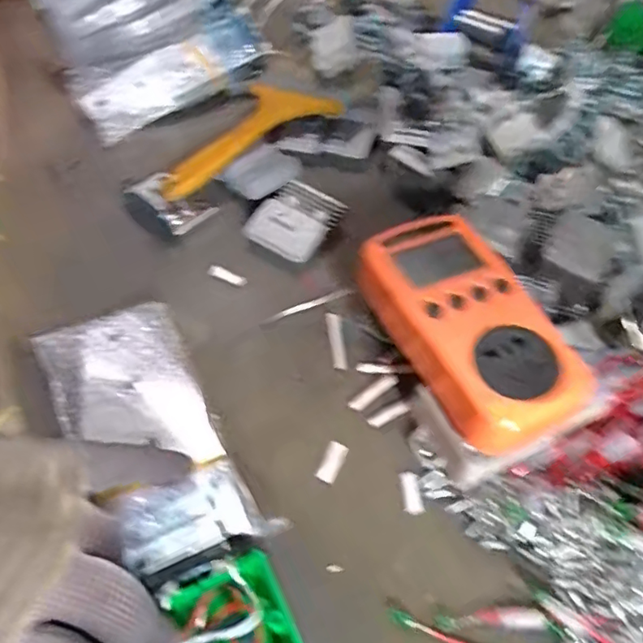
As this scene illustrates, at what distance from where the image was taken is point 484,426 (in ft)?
0.812

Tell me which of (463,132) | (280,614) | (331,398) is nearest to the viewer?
(280,614)

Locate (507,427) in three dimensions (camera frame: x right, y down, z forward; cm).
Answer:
(8.2, 4.7, 24.3)

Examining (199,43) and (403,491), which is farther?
(199,43)

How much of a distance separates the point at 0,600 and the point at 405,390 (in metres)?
0.215

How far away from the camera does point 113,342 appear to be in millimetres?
309

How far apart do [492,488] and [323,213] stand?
0.669 feet

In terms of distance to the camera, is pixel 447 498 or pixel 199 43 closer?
pixel 447 498

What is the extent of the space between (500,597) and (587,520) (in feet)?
0.195

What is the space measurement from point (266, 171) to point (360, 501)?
236 mm

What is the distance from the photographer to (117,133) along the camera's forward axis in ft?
1.404

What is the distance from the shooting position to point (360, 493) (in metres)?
0.282

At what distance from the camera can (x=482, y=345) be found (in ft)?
0.858

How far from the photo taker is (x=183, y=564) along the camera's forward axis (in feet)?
0.718

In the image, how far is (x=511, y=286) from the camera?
0.928 feet

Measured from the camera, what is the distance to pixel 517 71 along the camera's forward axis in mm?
502

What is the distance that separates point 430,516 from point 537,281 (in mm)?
145

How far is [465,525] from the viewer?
27.6cm

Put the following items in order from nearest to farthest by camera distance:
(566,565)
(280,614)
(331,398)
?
(280,614) < (566,565) < (331,398)

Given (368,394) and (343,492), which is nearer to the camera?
(343,492)

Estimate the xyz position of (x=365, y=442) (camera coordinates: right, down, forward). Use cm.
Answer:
(2.4, 6.6, 30.0)

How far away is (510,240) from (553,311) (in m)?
0.050

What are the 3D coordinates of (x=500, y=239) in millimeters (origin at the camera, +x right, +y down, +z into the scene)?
(109, -50, 335)
